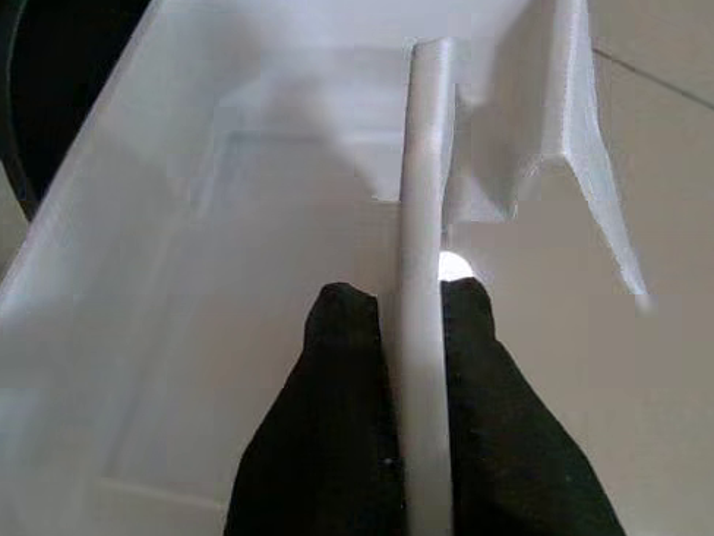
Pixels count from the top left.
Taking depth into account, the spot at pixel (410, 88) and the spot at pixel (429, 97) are 5 millimeters apart.
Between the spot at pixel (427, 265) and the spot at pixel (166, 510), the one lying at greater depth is the spot at pixel (166, 510).
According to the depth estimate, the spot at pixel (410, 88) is 94 millimeters from the camera.
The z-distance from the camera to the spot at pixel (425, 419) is 65 millimeters.
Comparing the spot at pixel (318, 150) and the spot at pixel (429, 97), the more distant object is the spot at pixel (318, 150).
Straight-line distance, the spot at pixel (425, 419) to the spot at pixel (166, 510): 111 millimeters.
